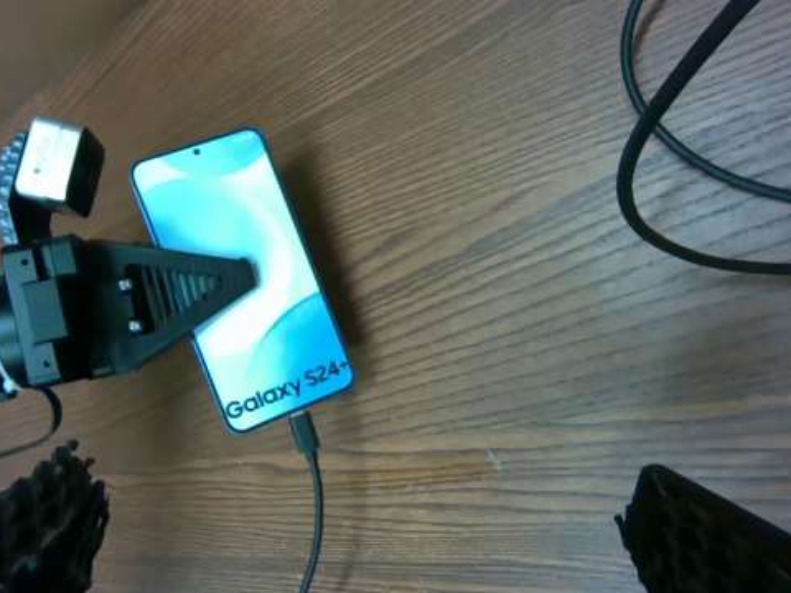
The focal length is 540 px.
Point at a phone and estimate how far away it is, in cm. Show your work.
Pixel: (211, 200)
Endpoints: (190, 145), (294, 410)
Size in pixels = √((294 - 190)² + (410 - 145)²) = 285 px
Physical size ≈ 15.6 cm
Depth = focal length × physical size / size in pixels = 540 × 15.6 / 285 = 29.6 cm
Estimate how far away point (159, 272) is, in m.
0.275
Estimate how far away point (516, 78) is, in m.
0.279
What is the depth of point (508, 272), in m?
0.284
